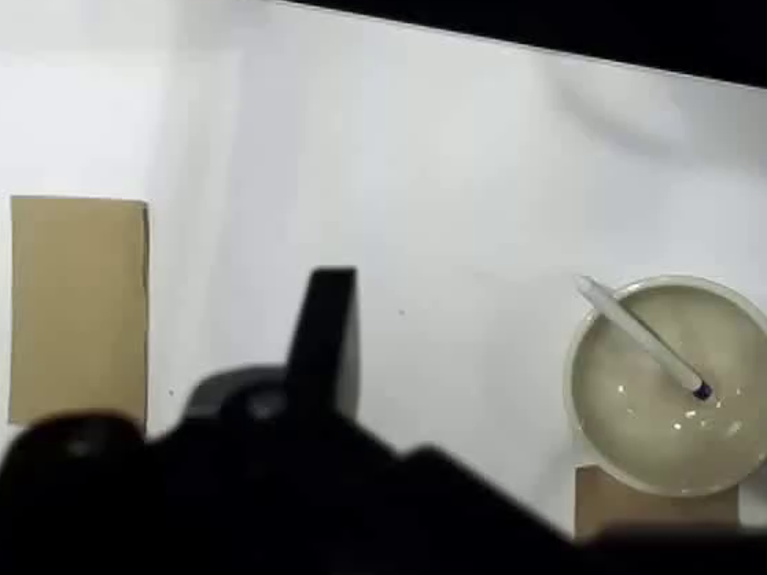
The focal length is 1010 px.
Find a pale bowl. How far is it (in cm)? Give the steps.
Location: (753, 379)
Edge pixels: (681, 276), (681, 497)
Span in pixels = 497 − 276 = 221 px
Actual span ≈ 13.2 cm
Distance = focal length × actual span ÷ span in pixels = 1010 × 13.2 ÷ 221 = 60.3 cm
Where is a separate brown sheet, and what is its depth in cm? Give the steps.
Location: (81, 312)
Edge pixels: (12, 310), (149, 311)
Span in pixels = √((149 − 12)² + (311 − 310)²) = 137 px
Actual span ≈ 10.1 cm
Distance = focal length × actual span ÷ span in pixels = 1010 × 10.1 ÷ 137 = 74.5 cm
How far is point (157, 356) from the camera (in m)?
0.697
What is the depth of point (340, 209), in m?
0.674
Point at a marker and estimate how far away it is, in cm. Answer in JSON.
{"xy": [644, 338], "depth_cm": 62.0}
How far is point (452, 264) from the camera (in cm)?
66.6
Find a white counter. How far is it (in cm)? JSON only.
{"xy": [373, 132], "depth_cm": 66.7}
